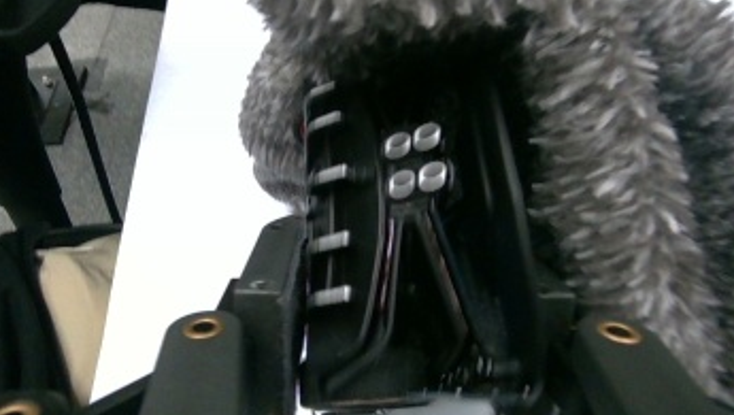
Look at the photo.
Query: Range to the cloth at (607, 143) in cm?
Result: 9.9 cm
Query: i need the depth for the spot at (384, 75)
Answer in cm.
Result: 8.9 cm
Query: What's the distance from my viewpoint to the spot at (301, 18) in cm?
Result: 9.0 cm
